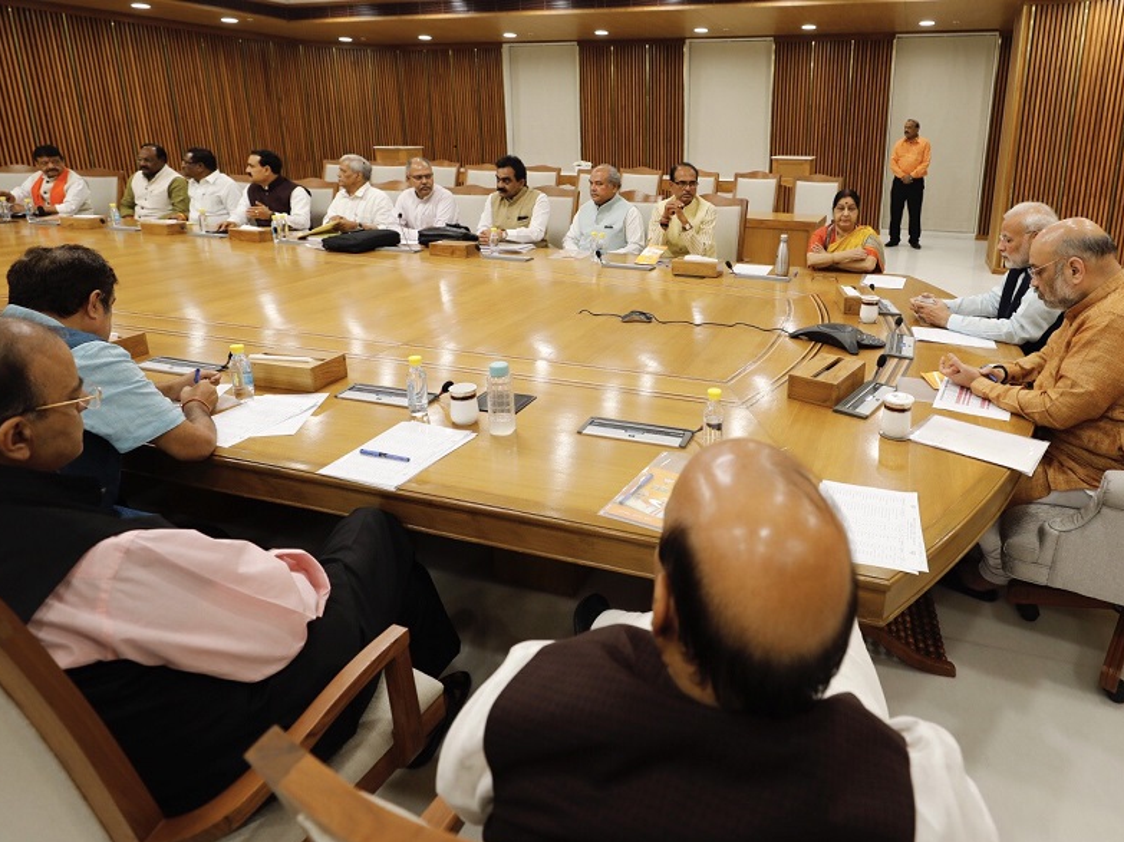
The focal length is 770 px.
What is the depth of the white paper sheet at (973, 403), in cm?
223.2
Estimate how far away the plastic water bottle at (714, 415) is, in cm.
196.0
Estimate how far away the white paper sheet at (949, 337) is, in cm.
289.9
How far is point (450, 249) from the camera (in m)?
4.498
